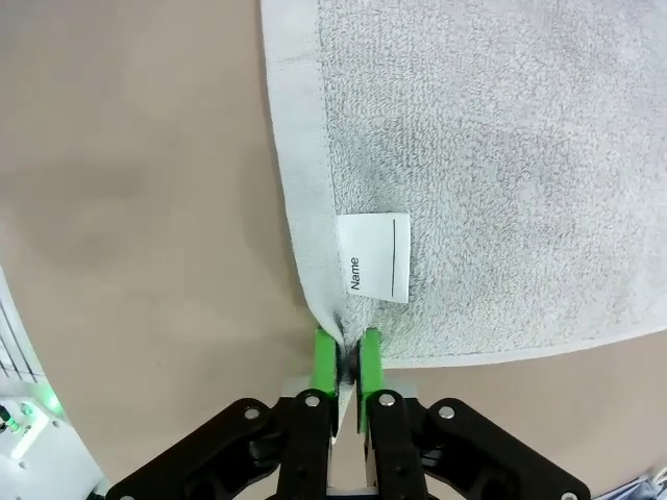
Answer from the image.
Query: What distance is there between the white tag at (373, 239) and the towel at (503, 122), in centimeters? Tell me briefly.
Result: The real-world distance between the white tag at (373, 239) and the towel at (503, 122) is approximately 7cm.
